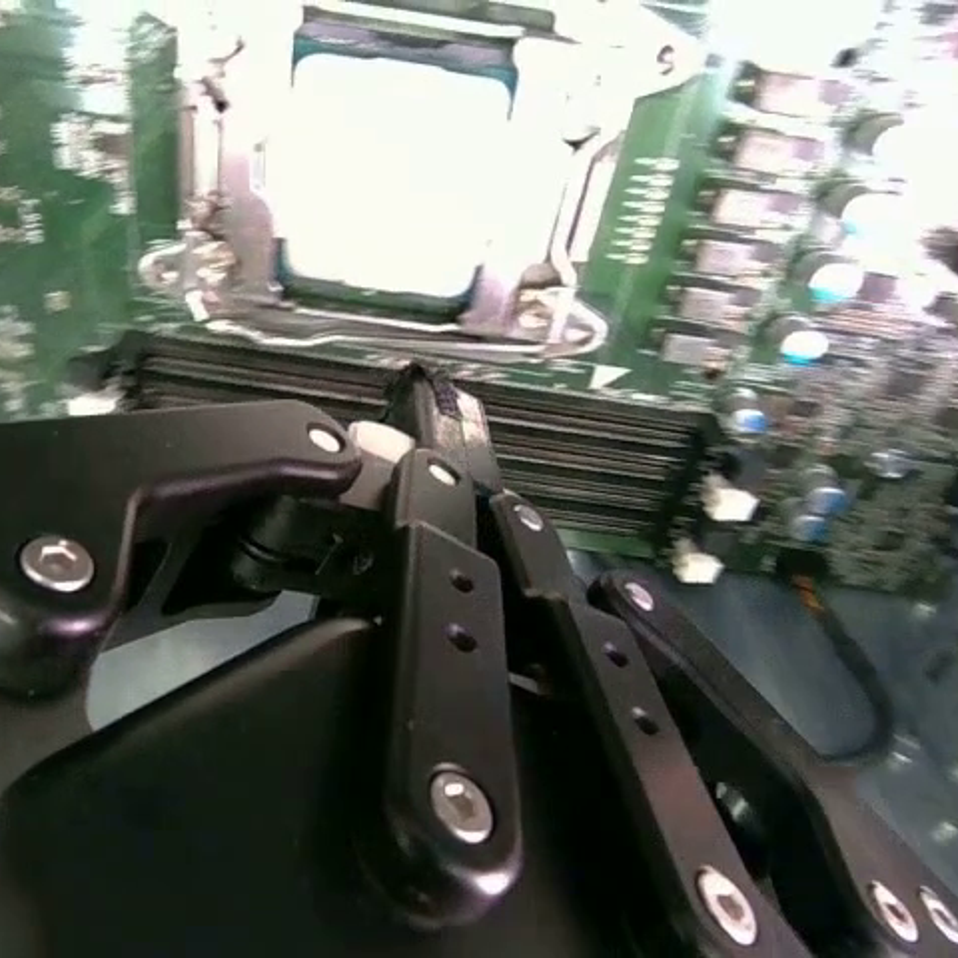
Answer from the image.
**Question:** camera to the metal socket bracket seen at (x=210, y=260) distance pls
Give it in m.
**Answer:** The metal socket bracket seen at (x=210, y=260) sits about 0.169 metres away.

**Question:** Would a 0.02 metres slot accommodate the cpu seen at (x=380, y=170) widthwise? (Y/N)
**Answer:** N.

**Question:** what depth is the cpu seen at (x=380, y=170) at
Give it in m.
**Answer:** I'd estimate 0.153 metres.

